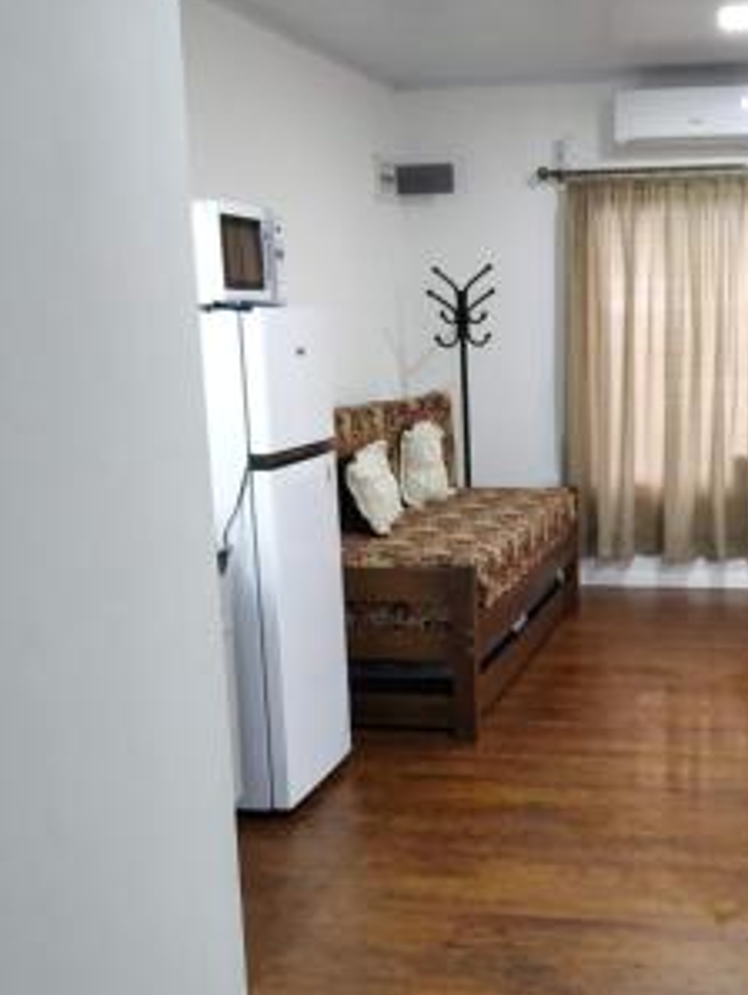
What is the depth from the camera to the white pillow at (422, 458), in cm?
596.7
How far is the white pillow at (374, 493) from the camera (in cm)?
502.7
